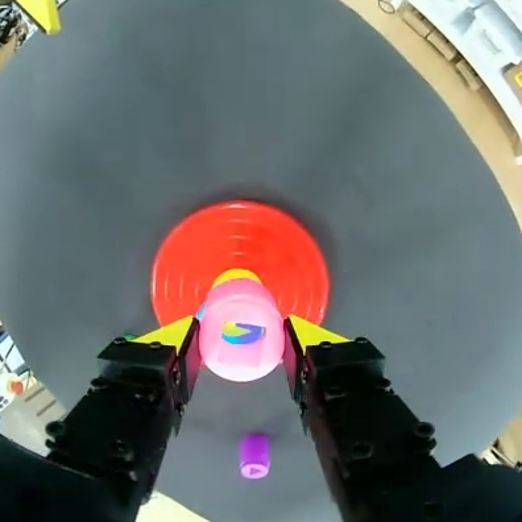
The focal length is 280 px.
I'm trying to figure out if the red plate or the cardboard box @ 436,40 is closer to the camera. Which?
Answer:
The red plate
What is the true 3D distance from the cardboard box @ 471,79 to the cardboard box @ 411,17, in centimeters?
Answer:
42.5 cm
